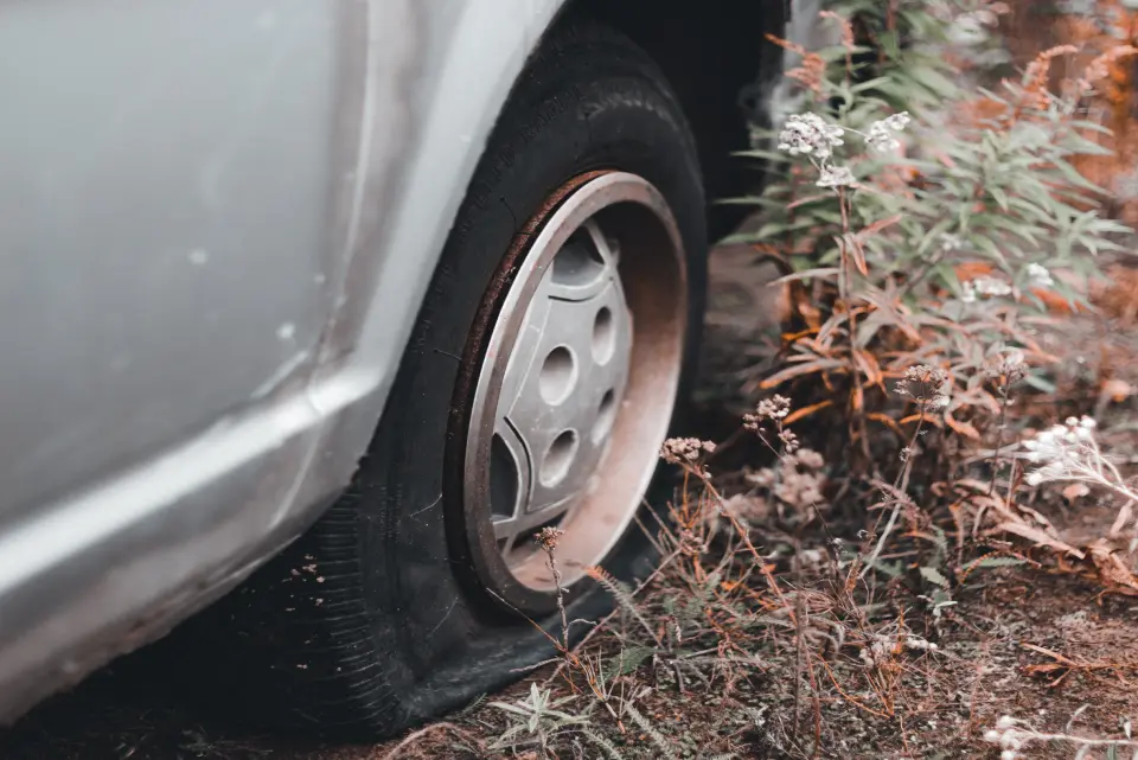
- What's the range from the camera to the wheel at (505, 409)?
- The camera is 128.3 centimetres from the wheel at (505, 409).
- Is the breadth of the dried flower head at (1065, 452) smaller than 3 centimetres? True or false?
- false
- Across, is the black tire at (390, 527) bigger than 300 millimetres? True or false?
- false
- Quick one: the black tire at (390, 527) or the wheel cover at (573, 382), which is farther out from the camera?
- The wheel cover is deeper.
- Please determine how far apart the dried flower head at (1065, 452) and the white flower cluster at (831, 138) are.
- About 34.0 centimetres apart.
